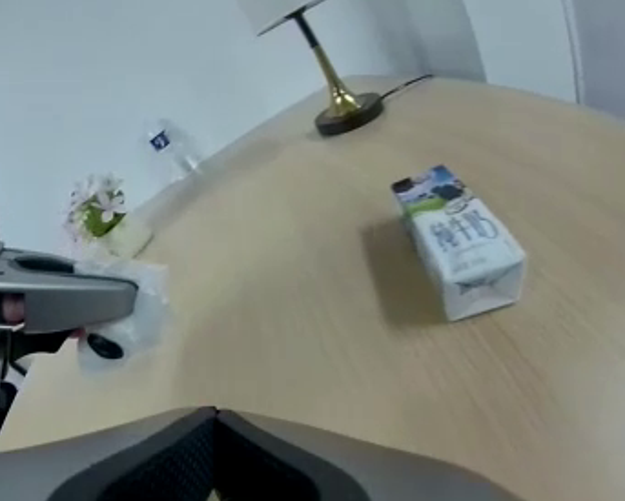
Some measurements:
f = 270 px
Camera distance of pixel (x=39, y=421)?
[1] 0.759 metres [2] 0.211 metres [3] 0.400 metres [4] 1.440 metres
2
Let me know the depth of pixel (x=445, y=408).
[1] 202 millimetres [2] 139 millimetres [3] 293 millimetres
2
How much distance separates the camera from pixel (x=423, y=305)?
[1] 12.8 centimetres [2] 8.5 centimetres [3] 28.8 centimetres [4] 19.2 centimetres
4
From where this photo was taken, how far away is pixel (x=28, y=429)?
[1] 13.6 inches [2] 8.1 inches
2
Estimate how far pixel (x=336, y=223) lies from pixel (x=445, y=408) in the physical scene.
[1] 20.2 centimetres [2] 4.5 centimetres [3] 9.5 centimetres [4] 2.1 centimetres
1
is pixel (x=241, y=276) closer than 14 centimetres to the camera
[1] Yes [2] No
2
